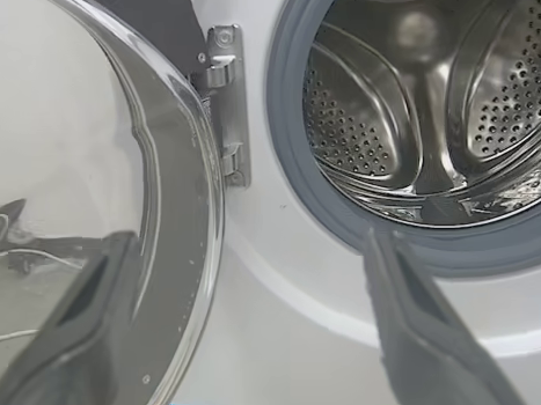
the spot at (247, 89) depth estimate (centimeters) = 49.5
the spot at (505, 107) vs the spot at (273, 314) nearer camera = spot at (273, 314)
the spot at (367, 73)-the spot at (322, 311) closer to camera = spot at (322, 311)
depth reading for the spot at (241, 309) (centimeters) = 56.6
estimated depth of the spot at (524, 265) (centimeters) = 52.6
